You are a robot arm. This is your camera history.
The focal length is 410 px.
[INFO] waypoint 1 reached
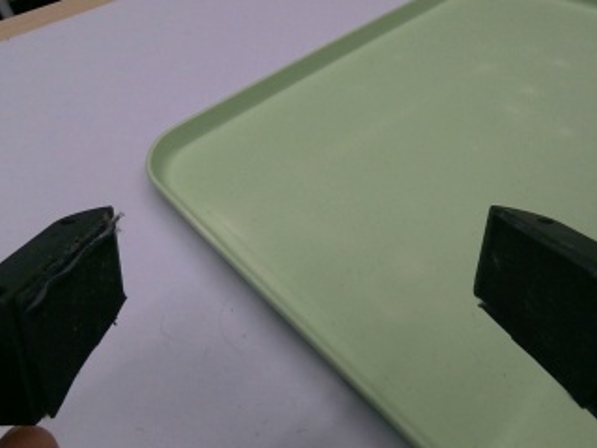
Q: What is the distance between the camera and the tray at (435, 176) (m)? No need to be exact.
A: 0.23 meters
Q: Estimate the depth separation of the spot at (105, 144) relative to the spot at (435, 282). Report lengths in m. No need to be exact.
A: 0.06 meters
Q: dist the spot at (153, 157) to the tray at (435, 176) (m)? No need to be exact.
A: 0.16 meters
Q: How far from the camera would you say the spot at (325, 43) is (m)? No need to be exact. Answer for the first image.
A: 0.33 meters
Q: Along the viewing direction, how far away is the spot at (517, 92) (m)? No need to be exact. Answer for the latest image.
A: 0.28 meters
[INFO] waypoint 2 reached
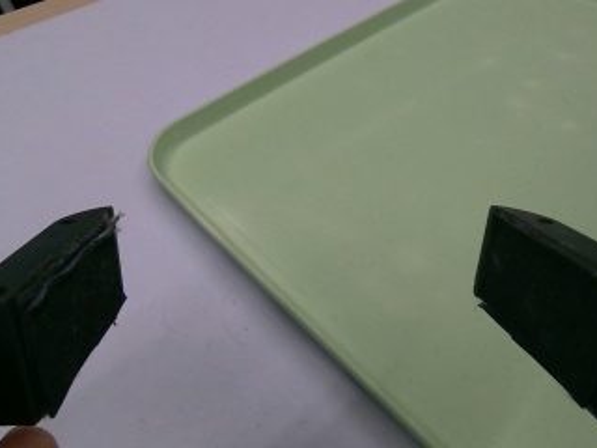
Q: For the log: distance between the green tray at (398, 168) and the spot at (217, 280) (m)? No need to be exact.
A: 0.12 meters
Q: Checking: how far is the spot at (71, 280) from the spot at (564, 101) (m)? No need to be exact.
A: 0.30 meters
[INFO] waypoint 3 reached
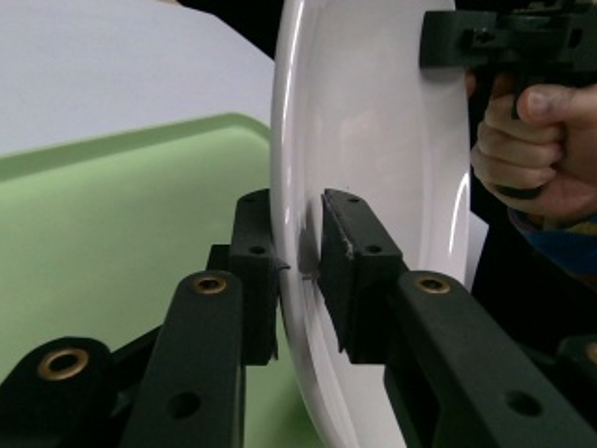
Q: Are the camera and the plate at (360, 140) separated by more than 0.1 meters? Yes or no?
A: Yes
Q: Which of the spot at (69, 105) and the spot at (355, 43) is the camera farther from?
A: The spot at (69, 105)
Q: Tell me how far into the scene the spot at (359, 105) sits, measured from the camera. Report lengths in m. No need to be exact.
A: 0.17 meters
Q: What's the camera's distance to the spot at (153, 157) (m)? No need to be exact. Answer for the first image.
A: 0.23 meters
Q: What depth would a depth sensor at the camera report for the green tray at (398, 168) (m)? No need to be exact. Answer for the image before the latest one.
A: 0.23 meters
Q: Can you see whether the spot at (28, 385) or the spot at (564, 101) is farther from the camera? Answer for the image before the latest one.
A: The spot at (564, 101)
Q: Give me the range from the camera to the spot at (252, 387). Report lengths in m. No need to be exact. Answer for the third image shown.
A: 0.20 meters
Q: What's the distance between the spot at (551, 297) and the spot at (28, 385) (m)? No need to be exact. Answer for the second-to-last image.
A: 0.10 meters
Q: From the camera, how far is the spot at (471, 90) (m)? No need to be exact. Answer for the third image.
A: 0.23 meters
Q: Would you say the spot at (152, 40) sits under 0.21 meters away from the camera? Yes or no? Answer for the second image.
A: No
